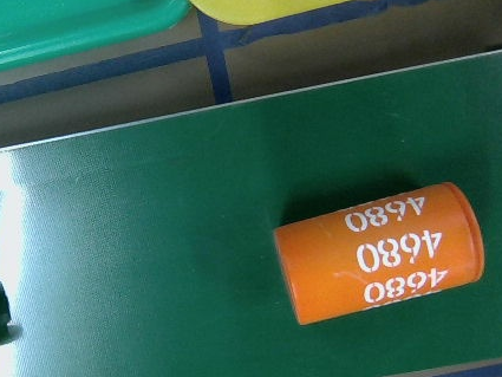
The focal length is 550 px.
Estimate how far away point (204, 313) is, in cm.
27.7
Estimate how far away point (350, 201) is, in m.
0.261
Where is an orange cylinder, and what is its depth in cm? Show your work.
Position in the image: (406, 245)
Endpoints: (284, 278), (478, 226)
Apparent size = sqrt((478 - 284)^2 + (278 - 226)^2) = 201 px
True size: about 8.4 cm
Distance = focal length * true size / apparent size = 550 * 8.4 / 201 = 23.0 cm
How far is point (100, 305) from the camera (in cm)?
27.7
